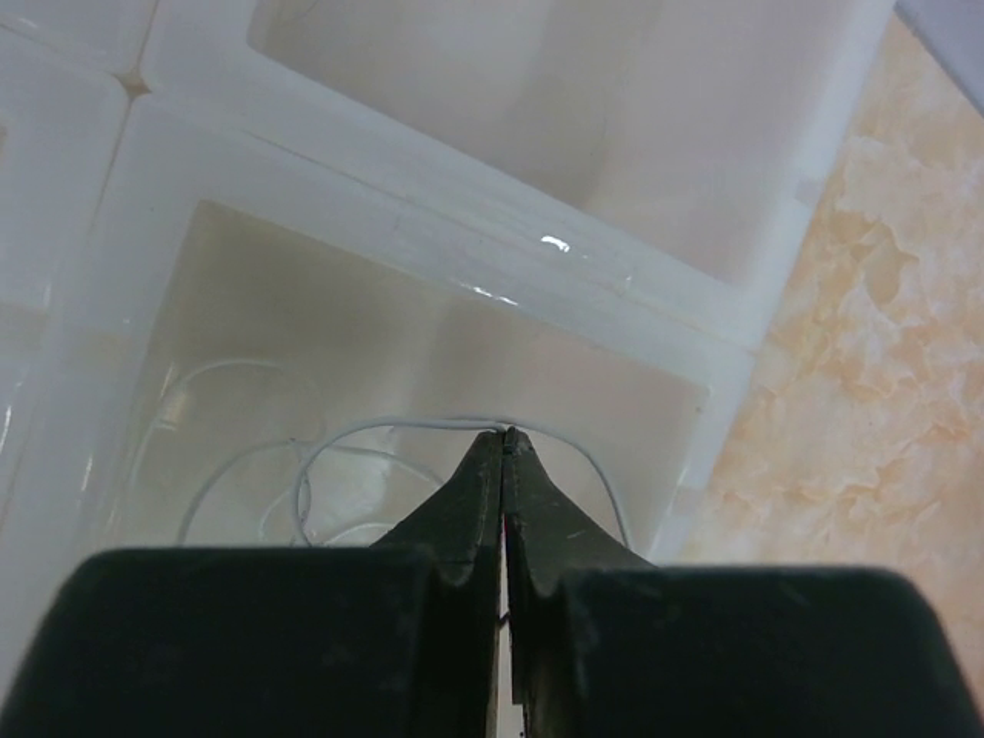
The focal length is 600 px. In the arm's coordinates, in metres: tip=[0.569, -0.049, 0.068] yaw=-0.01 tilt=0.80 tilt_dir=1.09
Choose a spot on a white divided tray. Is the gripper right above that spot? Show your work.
White divided tray: at (651, 142)
Going straight down, the gripper lands at: (448, 411)
Error right in the image ~ 0.057 m
Error up in the image ~ 0.081 m
Image right, in the arm's axes = (cos(yaw), sin(yaw)) = (cos(-0.01), sin(-0.01)) = (1.000, -0.010)
Image up, in the arm's axes = (-sin(yaw), cos(yaw)) = (0.010, 1.000)
Move = error right * image right + error up * image up = 0.057 * (1.000, -0.010) + 0.081 * (0.010, 1.000) = (0.058, 0.080) m
Target = tip + move = (0.569, -0.049) + (0.058, 0.080) = (0.627, 0.031) m
Distance to move = sqrt(0.058**2 + 0.080**2) = 0.099 m
Lined up (within 0.02 m)? 0.099 >= 0.02, so no
